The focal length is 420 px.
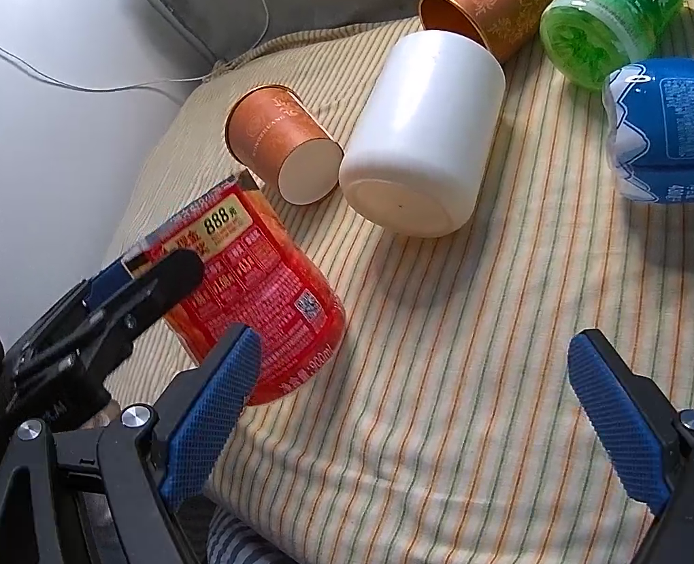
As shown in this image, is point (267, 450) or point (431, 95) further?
point (267, 450)

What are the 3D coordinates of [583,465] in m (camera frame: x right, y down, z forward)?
(0.089, 0.077, 0.136)

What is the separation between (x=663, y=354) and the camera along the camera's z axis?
0.433 feet

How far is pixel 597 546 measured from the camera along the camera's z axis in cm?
11.8

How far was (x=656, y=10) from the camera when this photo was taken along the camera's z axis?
0.142 meters

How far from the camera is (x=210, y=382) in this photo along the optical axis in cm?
9.2

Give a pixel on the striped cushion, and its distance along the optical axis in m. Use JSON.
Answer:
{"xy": [545, 331], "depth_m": 0.168}

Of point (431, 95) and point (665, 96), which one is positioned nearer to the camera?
point (665, 96)

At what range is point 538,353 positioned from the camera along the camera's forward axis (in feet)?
0.546

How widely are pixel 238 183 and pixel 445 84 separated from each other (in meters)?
0.109

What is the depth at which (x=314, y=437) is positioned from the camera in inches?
8.55

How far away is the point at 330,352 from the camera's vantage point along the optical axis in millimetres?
191

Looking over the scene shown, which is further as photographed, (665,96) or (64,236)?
(64,236)

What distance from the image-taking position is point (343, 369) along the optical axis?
22.4cm

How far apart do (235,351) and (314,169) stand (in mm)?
191

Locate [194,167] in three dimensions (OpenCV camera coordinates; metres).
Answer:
(-0.177, -0.123, 0.444)

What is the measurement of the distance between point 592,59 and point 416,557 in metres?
0.267
